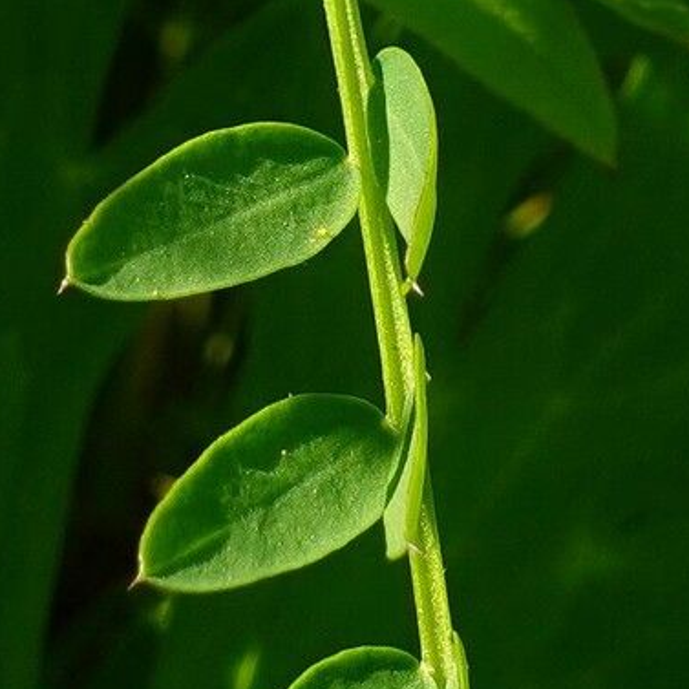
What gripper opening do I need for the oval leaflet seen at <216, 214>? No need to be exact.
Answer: 0.01 m
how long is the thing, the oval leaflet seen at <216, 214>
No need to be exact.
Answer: 0.02 m
